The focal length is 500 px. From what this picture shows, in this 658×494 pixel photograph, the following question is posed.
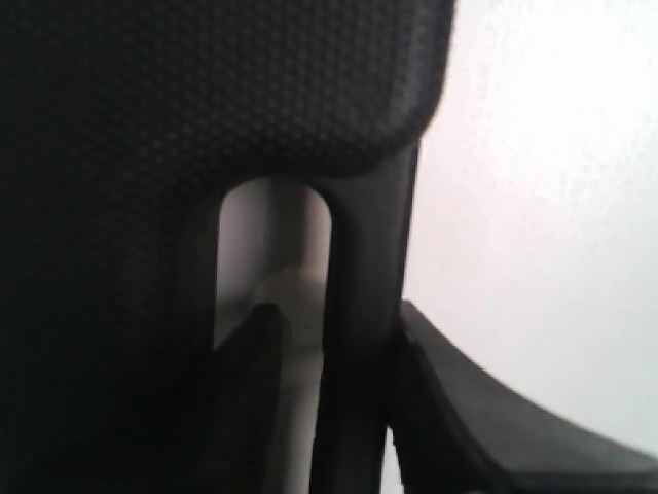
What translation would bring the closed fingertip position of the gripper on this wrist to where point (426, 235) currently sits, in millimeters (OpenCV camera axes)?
(24, -29, 13)

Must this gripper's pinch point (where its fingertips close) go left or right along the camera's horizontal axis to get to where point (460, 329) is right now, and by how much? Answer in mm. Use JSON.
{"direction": "right", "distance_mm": 35}

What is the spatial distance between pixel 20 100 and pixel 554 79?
4.47 inches

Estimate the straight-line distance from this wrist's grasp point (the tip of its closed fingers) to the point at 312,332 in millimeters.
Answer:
17

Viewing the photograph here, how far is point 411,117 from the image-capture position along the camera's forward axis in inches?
2.81

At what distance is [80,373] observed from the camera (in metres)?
0.07

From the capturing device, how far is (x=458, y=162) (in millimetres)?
129

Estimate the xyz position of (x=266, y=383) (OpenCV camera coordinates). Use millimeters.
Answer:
(-12, 30, 97)

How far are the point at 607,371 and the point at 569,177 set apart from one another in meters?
0.06

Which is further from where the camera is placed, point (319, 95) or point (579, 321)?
point (579, 321)

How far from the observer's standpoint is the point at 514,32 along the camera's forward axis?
0.12 metres

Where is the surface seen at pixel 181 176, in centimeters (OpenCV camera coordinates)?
(-2.0, -0.7, 7.0)

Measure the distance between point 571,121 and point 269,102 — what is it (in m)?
0.09

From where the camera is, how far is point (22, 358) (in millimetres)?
74

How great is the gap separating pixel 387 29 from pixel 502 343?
0.10 meters

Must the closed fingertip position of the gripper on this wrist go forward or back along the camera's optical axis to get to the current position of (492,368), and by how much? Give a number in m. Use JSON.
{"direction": "forward", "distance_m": 0.024}

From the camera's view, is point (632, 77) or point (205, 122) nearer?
point (205, 122)

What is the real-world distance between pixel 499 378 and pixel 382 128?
0.10m

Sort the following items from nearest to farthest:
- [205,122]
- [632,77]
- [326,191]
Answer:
[205,122], [326,191], [632,77]

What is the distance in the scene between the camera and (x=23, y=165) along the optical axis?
0.07m

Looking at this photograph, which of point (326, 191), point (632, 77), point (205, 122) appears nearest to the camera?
point (205, 122)

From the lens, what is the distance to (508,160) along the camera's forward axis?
0.13 metres

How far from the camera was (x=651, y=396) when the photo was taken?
0.488 feet

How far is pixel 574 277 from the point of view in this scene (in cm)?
13.8

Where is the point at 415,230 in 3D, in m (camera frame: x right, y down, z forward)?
(0.023, 0.002, 0.132)
